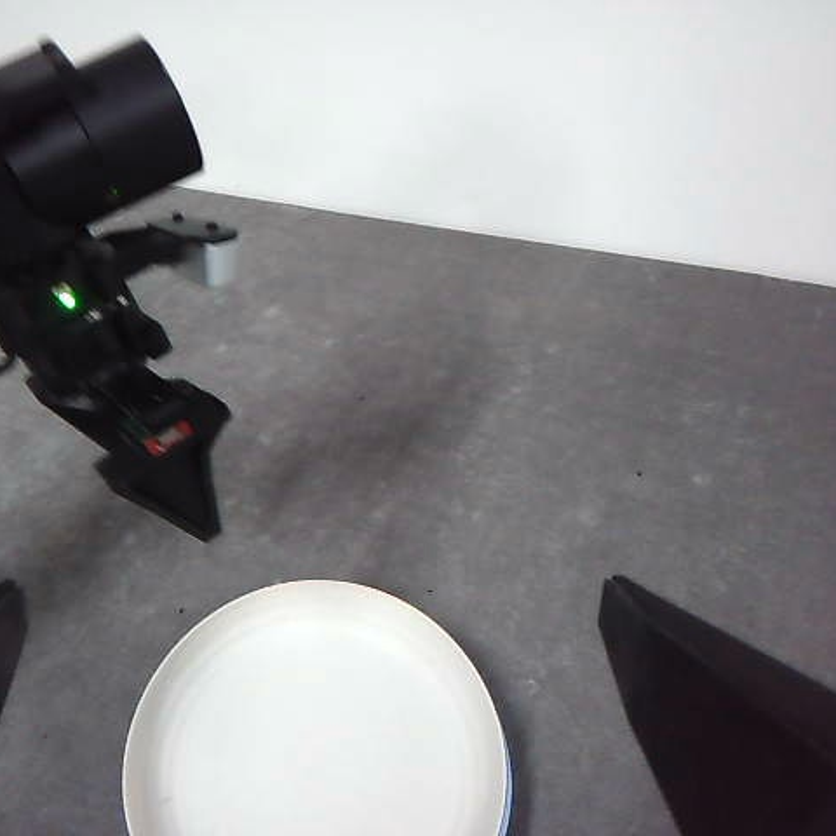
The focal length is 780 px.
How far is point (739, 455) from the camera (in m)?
0.576
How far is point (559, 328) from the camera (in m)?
0.707
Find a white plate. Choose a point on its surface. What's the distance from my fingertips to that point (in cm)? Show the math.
Where the fingertips would meet: at (318, 604), depth ≈ 12.3 cm
White plate: at (316, 718), depth ≈ 45.7 cm
Ahead = object depth − fingertip depth = 45.7 − 12.3 = 33.4 cm
Right of the fingertips ≈ 0.2 cm
Down from the fingertips ≈ 14.7 cm
Distance = √(ahead² + right² + down²) = √(33.4² + 0.2² + 14.7²) = 36.5 cm
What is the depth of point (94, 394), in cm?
36.3
